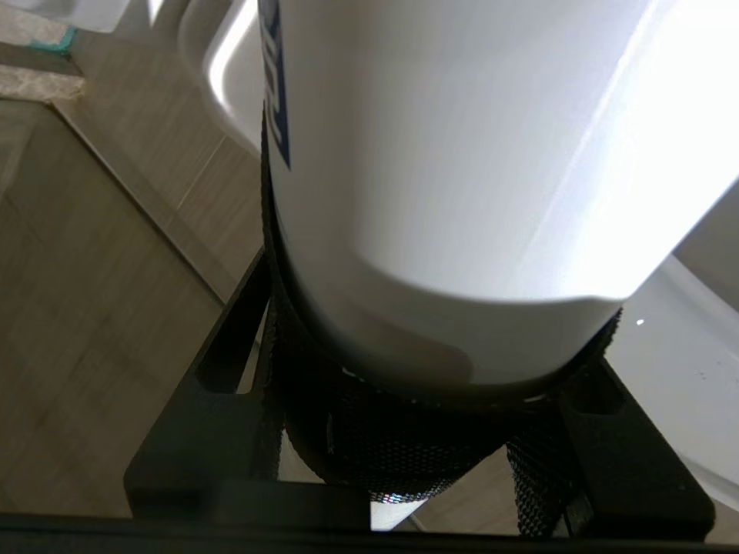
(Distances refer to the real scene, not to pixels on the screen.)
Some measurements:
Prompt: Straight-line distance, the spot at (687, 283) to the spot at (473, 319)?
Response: 16.9 centimetres

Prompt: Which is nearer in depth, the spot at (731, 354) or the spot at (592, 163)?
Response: The spot at (592, 163)

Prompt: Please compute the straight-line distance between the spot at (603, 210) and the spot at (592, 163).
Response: 0.6 centimetres

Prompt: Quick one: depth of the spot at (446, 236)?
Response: 5.2 centimetres

